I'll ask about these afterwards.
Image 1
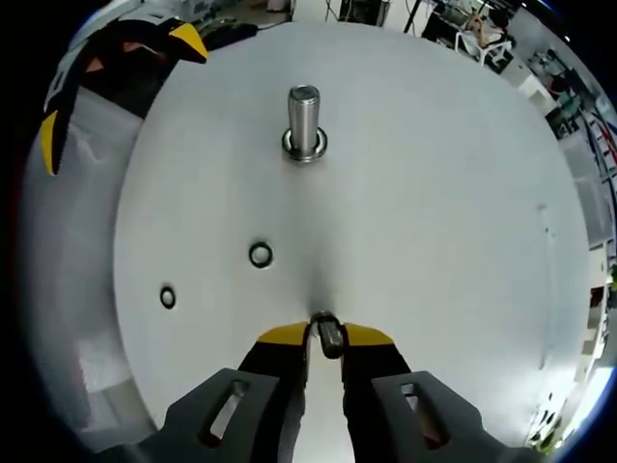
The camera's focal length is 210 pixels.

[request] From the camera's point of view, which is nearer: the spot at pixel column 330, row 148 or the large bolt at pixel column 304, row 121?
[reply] The large bolt at pixel column 304, row 121
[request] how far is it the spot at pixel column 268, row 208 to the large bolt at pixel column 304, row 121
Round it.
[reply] 7 cm
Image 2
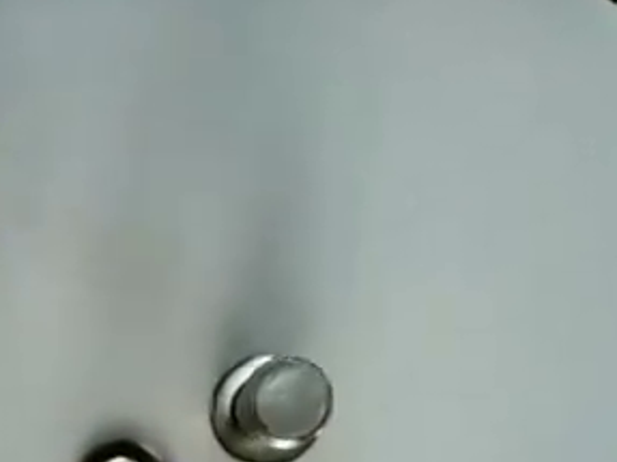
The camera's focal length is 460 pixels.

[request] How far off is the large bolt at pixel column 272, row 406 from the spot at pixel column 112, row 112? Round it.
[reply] 16 cm
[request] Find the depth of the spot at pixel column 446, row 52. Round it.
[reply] 24 cm
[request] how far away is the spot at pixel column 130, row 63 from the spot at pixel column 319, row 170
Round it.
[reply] 11 cm
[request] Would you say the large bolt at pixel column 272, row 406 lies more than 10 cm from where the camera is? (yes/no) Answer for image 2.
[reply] No
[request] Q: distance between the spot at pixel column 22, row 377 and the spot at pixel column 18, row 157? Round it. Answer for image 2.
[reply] 10 cm
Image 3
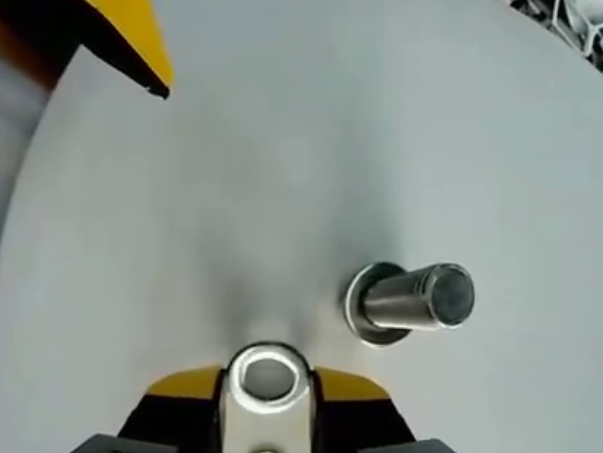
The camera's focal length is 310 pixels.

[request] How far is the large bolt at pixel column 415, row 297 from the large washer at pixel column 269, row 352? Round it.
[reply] 7 cm
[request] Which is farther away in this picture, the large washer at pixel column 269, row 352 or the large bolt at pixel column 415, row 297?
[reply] The large washer
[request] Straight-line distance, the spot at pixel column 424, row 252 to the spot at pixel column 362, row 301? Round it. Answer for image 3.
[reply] 5 cm
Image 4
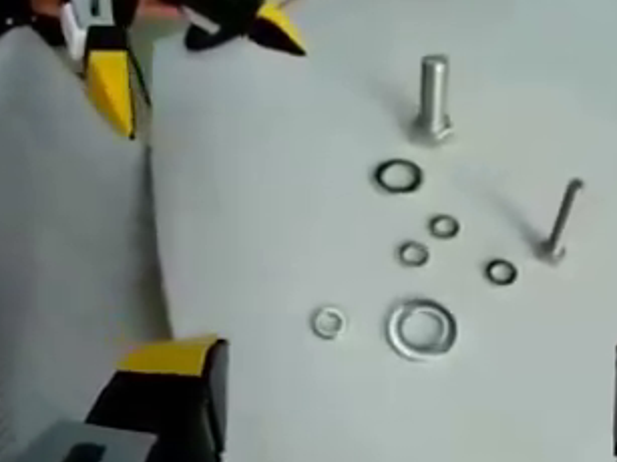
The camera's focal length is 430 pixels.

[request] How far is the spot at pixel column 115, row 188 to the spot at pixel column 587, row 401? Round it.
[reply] 34 cm
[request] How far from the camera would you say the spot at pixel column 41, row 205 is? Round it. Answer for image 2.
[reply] 16 cm
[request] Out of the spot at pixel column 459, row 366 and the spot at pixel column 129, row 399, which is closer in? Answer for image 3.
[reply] The spot at pixel column 129, row 399
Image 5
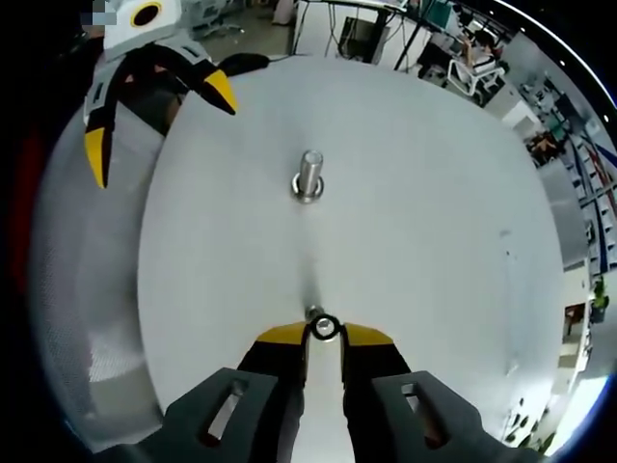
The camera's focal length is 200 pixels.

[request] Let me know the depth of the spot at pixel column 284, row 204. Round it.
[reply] 22 cm
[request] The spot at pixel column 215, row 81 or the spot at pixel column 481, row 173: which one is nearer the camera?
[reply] The spot at pixel column 215, row 81
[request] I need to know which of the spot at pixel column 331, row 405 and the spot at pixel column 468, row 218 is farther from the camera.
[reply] The spot at pixel column 468, row 218
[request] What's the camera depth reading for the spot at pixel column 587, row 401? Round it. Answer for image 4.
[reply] 17 cm
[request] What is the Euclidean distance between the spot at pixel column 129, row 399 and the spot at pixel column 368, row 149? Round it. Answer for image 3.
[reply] 17 cm
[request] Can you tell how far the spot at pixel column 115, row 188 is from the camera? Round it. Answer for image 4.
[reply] 32 cm
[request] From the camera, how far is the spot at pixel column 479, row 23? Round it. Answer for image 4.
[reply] 43 cm
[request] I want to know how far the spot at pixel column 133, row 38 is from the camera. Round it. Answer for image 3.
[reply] 7 cm
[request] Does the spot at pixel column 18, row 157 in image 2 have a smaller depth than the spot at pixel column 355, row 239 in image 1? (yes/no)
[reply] No
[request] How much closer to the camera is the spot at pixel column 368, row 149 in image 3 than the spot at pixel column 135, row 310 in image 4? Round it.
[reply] 9 cm
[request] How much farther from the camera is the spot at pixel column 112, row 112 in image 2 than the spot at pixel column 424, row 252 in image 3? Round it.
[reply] 4 cm
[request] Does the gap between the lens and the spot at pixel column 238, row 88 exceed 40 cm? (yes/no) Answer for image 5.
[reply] No
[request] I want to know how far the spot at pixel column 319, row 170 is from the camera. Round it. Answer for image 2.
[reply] 19 cm
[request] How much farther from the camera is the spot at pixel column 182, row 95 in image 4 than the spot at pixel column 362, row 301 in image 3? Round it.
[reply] 29 cm
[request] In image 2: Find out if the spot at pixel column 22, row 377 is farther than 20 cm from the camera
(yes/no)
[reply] No
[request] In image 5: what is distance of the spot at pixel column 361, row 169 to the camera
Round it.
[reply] 25 cm
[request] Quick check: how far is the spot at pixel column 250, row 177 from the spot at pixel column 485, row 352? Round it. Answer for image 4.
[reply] 20 cm
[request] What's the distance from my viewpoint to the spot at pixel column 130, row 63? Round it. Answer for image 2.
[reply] 20 cm
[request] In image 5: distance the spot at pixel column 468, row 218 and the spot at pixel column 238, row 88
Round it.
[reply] 45 cm
